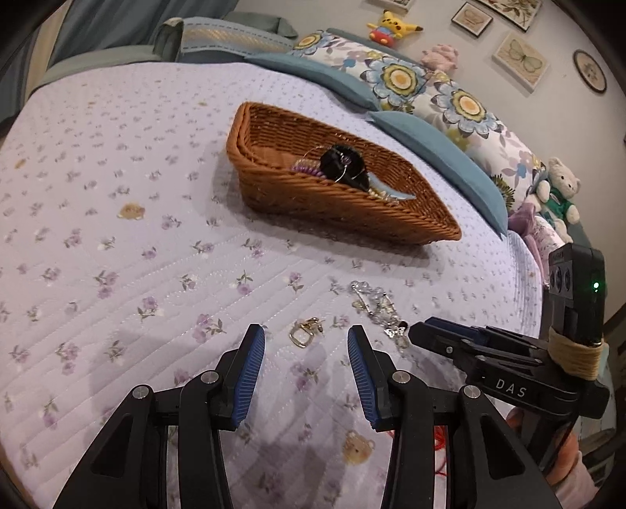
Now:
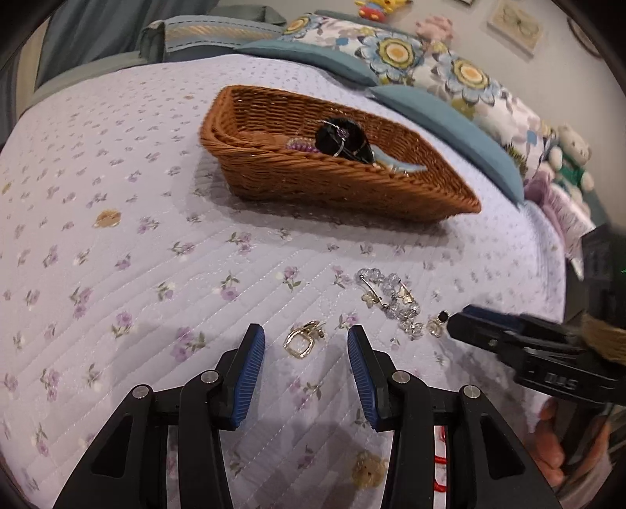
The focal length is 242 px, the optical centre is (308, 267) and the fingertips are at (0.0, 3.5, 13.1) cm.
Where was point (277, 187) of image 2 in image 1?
[286, 203]
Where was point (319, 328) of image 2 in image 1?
[318, 324]
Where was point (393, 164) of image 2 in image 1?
[385, 191]
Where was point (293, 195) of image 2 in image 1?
[298, 212]
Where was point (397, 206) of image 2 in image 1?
[387, 229]
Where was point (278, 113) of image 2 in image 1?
[288, 133]
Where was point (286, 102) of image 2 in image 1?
[296, 124]
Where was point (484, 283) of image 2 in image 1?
[459, 302]
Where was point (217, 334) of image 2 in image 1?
[233, 321]
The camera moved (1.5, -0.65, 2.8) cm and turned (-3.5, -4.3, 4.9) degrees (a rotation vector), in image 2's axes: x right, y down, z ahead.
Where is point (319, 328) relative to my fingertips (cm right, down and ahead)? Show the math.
Match in image 1: (318, 324)
Lens distortion: small
Without the rotation = (318, 324) rotated by (3.5, 4.3, -4.9) degrees = (340, 307)
Disparity in x = 340 − 319 = 21 px
Pixels from centre = 340 − 308 = 32 px
Depth = (focal length × move right − pixels from centre × move ahead) / disparity = (242 × 1.5 − 32 × 2.8) / 21 = (363 − 89.6) / 21 = 273.4 / 21 = 13.0 cm
Right of the camera = (x − centre x) × depth / focal length = (319 − 308) × 13.0 / 242 = 0.6 cm
Down from the camera = (y − centre y) × depth / focal length = (328 − 267) × 13.0 / 242 = 3.3 cm
From the fingertips = (right, down, depth) − fingertips = (0.6, 3.3, 13.0) − (0.0, 3.5, 13.1) = (0.6, -0.2, -0.1) cm
Between the fingers? yes
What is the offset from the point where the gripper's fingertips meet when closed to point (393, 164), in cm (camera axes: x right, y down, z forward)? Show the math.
Match in image 1: (385, 191)
Lens distortion: too large to triangulate
Depth ≈ 25.4 cm
Right of the camera ≈ 10.0 cm
Down from the camera ≈ -12.1 cm
From the fingertips = (right, down, depth) − fingertips = (10.0, -12.1, 25.4) − (0.0, 3.5, 13.1) = (10.0, -15.6, 12.3) cm
Between the fingers? no
